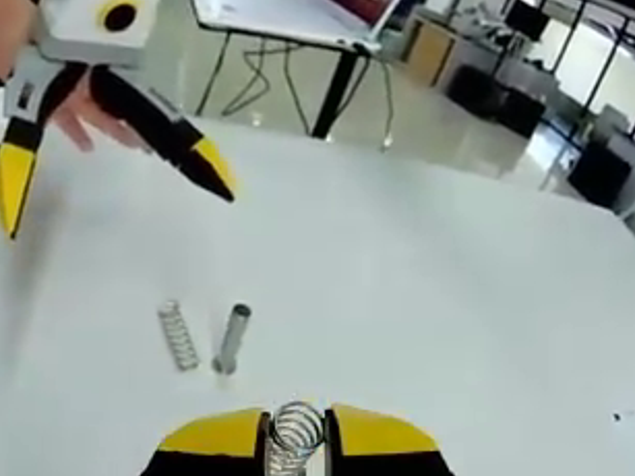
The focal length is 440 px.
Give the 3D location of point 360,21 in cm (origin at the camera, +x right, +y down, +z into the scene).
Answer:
(7.0, -32.2, 59.9)

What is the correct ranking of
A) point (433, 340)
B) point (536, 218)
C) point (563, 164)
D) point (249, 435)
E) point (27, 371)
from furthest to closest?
1. point (563, 164)
2. point (536, 218)
3. point (433, 340)
4. point (27, 371)
5. point (249, 435)

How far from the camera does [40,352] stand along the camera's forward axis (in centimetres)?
23.1

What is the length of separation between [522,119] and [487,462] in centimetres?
529.2

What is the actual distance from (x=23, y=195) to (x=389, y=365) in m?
0.280

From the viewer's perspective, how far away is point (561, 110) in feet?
15.636

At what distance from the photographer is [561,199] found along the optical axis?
0.872m

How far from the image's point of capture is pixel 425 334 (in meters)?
0.375

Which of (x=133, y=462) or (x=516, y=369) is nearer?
(x=133, y=462)

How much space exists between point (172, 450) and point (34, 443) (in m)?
0.174

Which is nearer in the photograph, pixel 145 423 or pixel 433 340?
pixel 145 423

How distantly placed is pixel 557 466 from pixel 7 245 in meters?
0.485

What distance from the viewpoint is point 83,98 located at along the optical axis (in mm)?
285

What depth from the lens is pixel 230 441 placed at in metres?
0.090

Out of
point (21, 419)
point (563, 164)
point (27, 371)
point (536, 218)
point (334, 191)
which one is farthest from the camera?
point (563, 164)

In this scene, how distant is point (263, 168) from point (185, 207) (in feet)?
0.452

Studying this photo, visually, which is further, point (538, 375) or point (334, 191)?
point (334, 191)

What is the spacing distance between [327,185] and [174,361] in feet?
1.046

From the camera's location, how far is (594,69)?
439.4 centimetres

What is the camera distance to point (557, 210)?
2.638 feet

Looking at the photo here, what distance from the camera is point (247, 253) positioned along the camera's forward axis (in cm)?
38.1

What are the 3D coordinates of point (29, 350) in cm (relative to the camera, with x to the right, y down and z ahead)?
(-18.0, 7.4, 22.8)

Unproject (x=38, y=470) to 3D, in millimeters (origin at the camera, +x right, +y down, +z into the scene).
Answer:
(-145, 127, 175)
